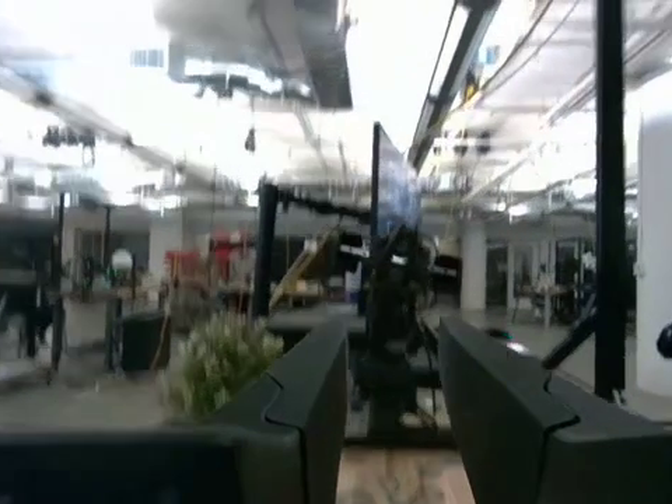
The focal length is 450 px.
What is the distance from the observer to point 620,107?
0.721 metres

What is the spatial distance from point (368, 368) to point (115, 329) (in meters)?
3.341

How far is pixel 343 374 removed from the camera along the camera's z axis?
0.277 feet

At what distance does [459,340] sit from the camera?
89 mm

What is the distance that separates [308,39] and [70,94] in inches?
86.72

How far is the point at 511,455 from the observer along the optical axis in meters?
0.067

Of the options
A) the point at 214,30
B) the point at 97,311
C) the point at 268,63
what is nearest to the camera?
the point at 214,30

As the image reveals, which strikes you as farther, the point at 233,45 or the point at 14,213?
the point at 14,213

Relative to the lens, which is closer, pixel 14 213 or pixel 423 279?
pixel 423 279

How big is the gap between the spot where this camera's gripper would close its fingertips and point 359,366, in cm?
67.9

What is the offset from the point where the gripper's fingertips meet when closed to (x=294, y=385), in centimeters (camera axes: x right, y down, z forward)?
(-2.1, 0.1, -3.9)

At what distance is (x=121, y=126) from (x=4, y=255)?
1.442 meters

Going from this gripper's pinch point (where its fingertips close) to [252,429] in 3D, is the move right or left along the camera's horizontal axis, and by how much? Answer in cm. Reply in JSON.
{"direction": "left", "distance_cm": 2.5}

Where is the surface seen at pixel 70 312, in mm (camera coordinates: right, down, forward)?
(-2141, 492, 3719)

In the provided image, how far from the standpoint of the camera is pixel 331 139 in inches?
174.14

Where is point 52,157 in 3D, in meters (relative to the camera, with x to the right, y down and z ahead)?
(-2.508, -0.836, 4.090)

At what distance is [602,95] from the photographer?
0.730 meters

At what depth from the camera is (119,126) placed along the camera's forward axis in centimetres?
416.7

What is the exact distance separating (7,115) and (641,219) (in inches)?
208.19

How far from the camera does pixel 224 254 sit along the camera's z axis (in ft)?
12.773

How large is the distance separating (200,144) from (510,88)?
108.44 inches

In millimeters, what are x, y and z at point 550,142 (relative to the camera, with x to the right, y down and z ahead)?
(2050, -1049, 4237)

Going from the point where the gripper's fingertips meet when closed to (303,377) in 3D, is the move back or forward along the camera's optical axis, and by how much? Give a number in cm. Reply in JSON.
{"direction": "back", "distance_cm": 3.6}

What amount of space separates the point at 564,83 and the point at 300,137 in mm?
2377

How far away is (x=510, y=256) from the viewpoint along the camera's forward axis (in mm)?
4355

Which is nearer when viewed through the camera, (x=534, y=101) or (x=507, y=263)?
(x=534, y=101)

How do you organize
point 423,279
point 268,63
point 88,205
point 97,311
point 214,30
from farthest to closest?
point 88,205 → point 97,311 → point 268,63 → point 214,30 → point 423,279
